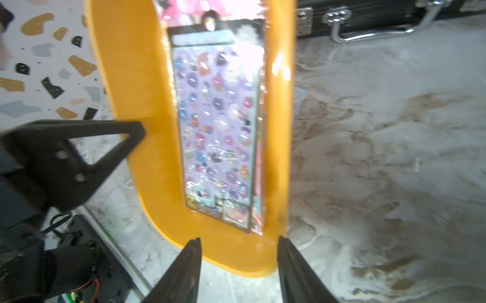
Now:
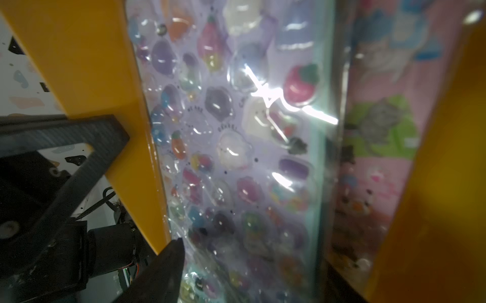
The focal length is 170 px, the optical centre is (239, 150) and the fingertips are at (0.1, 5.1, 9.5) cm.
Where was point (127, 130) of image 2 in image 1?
[146, 130]
